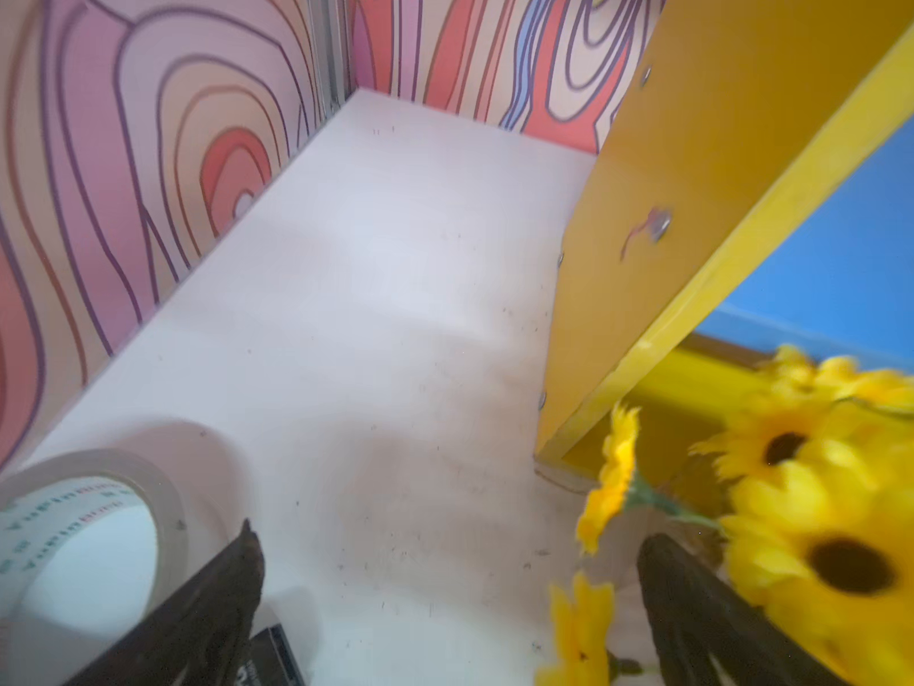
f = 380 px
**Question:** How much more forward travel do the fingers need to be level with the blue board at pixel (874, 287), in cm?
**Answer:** 5.8 cm along the approach axis.

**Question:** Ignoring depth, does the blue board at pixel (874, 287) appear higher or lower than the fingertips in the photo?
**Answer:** In the photo, the blue board at pixel (874, 287) appears higher than the fingertips.

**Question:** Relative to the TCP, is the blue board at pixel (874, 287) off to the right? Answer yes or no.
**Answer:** Yes.

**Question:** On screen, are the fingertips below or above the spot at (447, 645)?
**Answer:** The fingertips appear above the spot at (447, 645) in the photo.

